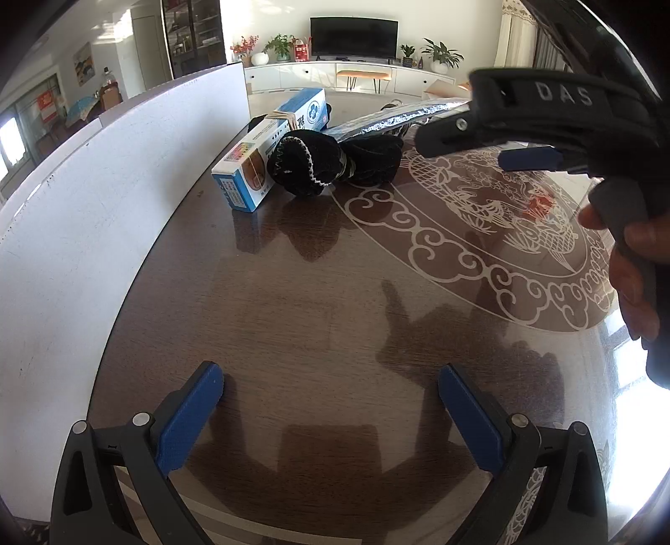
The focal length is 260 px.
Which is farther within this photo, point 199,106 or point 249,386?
point 199,106

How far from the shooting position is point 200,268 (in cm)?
15.2

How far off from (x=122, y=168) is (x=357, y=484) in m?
0.220

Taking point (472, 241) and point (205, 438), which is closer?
point (205, 438)

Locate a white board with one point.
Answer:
(105, 201)

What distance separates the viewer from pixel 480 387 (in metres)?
0.108

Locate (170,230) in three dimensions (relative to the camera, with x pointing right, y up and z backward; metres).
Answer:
(-0.127, 0.049, -0.176)

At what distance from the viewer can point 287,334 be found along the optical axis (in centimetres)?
12.7

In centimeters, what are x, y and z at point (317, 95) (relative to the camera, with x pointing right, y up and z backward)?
(-1.0, 17.9, -18.8)

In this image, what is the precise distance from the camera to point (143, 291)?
142 mm

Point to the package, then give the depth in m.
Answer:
(398,120), 0.194 m

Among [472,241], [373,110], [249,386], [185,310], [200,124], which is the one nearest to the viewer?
[249,386]

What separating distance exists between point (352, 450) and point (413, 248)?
124 mm

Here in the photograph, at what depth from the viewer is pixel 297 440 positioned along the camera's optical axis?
9.8cm

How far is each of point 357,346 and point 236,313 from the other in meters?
0.067

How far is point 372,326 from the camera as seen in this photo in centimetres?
12.9

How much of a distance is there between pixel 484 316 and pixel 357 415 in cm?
9.2

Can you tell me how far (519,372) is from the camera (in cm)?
11.0

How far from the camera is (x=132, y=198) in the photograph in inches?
5.20

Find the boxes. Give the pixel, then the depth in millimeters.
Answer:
(251, 168), 157 millimeters
